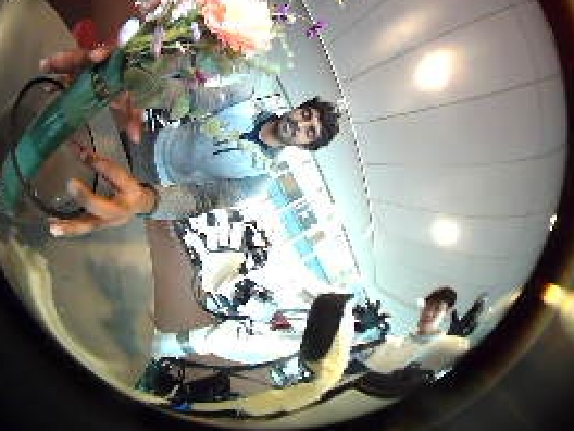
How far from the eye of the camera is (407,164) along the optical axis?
162.0cm

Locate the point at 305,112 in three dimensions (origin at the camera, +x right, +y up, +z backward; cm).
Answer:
(9.2, 43.0, -61.6)

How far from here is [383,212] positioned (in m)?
2.36

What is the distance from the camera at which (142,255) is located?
49.7 cm

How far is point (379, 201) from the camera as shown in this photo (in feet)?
7.64

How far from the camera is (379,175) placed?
6.773 ft

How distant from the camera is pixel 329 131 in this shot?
2.129 ft

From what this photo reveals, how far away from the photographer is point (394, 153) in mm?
1677

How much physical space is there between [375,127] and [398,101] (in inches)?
18.17

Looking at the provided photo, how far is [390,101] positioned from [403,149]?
54.9cm

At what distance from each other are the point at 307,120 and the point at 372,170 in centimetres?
184.8

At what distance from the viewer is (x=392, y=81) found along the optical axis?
1.13 m

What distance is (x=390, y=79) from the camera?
1.13 metres

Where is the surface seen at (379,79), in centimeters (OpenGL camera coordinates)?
(107.1, 127.5, -121.4)

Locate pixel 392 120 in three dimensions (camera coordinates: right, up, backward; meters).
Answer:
(1.202, 0.874, -1.441)

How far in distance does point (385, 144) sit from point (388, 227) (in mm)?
1287

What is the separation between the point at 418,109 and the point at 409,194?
3.296 ft
